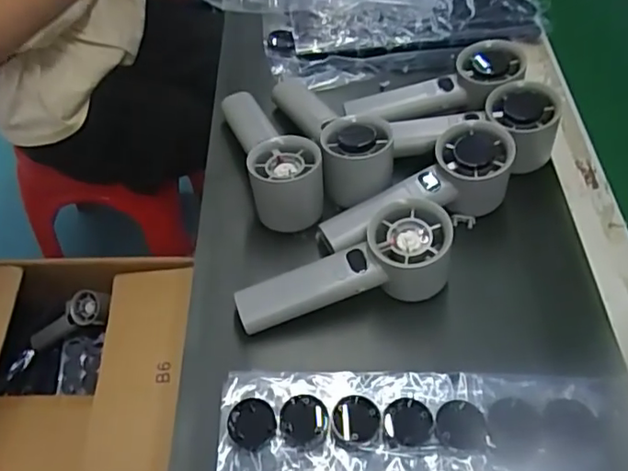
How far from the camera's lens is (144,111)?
867 mm

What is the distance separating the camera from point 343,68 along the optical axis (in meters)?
0.576

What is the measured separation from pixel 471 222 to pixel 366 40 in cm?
23.1

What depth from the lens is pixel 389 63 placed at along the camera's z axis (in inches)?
22.74

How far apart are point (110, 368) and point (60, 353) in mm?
92

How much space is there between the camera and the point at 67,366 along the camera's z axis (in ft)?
3.006

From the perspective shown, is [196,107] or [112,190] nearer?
[196,107]

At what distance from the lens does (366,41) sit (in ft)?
1.928

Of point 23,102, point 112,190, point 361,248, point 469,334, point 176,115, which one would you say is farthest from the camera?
point 112,190

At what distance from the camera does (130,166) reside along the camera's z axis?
98.5 cm

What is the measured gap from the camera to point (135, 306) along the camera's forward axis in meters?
0.946

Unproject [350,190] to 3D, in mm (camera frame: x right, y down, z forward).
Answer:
(28, -35, 448)

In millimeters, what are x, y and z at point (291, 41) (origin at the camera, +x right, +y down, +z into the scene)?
(-23, -204, 601)

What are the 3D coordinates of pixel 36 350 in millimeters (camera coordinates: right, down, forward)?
(-482, 200, 962)

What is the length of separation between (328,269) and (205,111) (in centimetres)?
50.9

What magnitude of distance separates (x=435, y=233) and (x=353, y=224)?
65 millimetres

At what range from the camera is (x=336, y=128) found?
0.465 meters

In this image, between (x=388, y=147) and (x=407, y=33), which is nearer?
(x=388, y=147)

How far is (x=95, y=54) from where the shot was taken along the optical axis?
79.4 cm

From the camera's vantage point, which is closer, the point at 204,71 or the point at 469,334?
the point at 469,334

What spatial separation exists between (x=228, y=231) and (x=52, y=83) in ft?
1.480

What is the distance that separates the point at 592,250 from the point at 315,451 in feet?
0.900

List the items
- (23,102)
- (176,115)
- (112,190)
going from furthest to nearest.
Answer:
(112,190), (176,115), (23,102)
